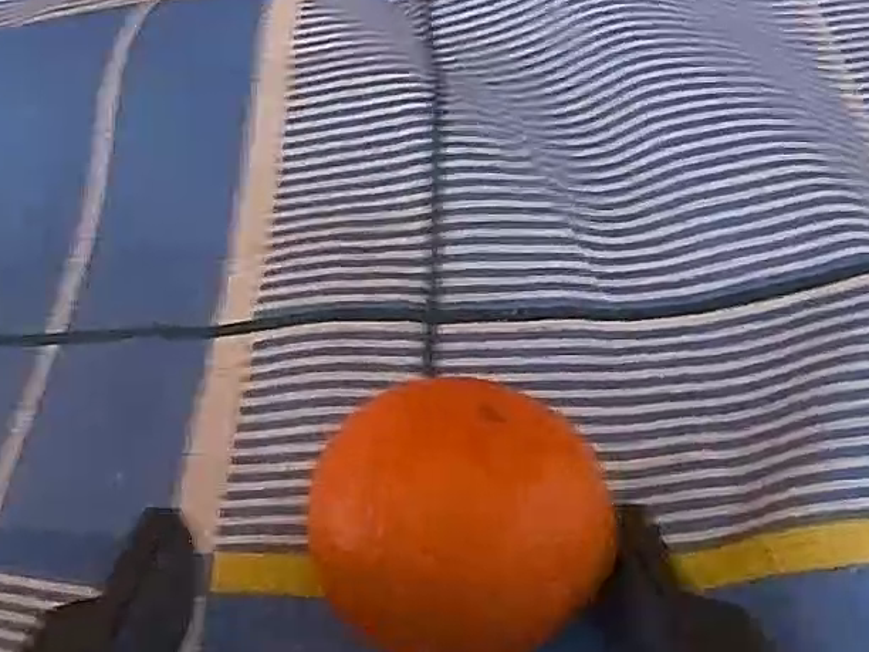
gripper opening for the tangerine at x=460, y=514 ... 3.6 centimeters
